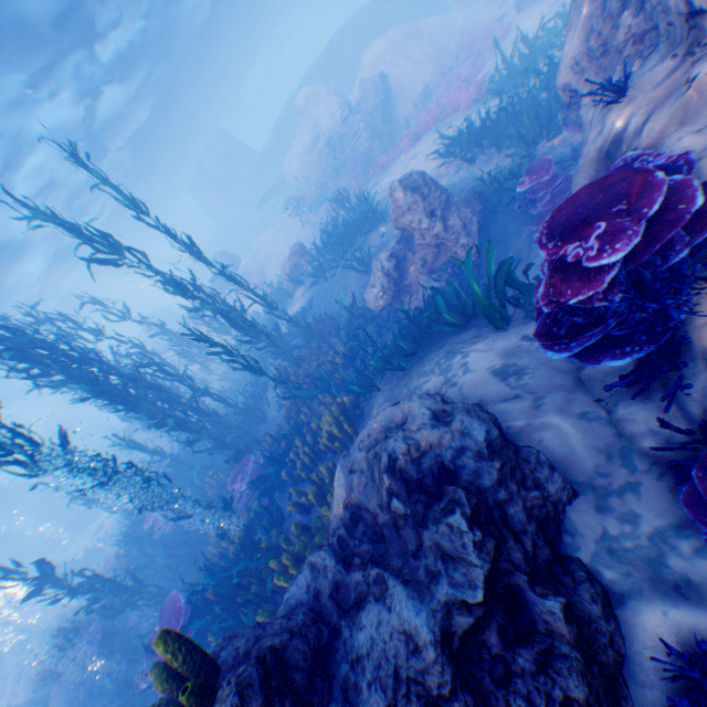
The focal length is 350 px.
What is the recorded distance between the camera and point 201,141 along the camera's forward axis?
142ft

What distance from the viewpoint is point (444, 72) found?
62.8 feet

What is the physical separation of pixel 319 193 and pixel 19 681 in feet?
97.5

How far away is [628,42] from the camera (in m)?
5.32

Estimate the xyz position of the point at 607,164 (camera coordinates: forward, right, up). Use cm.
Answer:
(456, 327, 245)

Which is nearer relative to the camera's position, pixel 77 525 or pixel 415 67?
pixel 415 67

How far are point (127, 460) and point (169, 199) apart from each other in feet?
167

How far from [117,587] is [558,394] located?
1022 cm

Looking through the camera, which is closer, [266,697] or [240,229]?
[266,697]

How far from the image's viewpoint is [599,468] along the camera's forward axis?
10.4ft

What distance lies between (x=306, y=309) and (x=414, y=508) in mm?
11032

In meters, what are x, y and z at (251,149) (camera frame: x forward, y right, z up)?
(37.91, -10.96, 21.86)

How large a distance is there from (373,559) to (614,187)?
4.10 meters

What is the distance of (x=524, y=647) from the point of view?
2502mm

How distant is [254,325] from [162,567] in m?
7.92

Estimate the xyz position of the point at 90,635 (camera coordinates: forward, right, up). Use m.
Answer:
(10.64, -7.93, -8.50)

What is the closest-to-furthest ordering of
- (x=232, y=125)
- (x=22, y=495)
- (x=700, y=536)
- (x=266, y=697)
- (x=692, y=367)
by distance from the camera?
(x=266, y=697) → (x=700, y=536) → (x=692, y=367) → (x=22, y=495) → (x=232, y=125)

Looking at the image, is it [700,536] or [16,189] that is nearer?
[700,536]

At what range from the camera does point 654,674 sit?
7.86ft

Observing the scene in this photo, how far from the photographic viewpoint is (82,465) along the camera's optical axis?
6531 millimetres

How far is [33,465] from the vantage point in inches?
246

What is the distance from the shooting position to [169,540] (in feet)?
36.1

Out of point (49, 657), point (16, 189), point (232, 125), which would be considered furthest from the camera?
point (232, 125)
